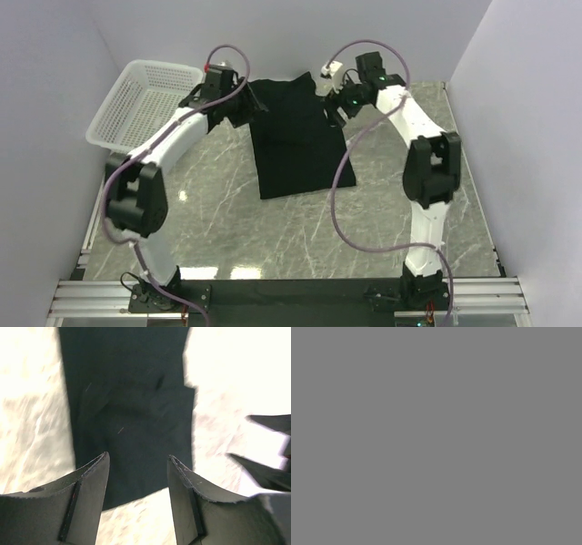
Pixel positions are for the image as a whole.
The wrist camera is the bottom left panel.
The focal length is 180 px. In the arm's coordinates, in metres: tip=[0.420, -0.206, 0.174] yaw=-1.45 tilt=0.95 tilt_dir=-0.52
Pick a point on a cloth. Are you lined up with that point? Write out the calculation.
Cloth: at (132, 417)
Where the gripper would land, going straight down: (75, 434)
Offset right in the picture ≈ 0.102 m
Offset up in the picture ≈ 0.023 m
Picture right, in the arm's axes = (cos(yaw), sin(yaw)) = (cos(-1.45), sin(-1.45)) = (0.121, -0.993)
Picture up, in the arm's axes = (-sin(yaw), cos(yaw)) = (0.993, 0.121)
Move = offset right * picture right + offset up * picture up = 0.102 * (0.121, -0.993) + 0.023 * (0.993, 0.121) = (0.035, -0.099) m
New position = tip + move = (0.420, -0.206) + (0.035, -0.099) = (0.455, -0.305) m
Distance to move = sqrt(0.035^2 + (-0.099)^2) = 0.105 m
Lined up (within 0.02 m)? 0.105 >= 0.02, so no
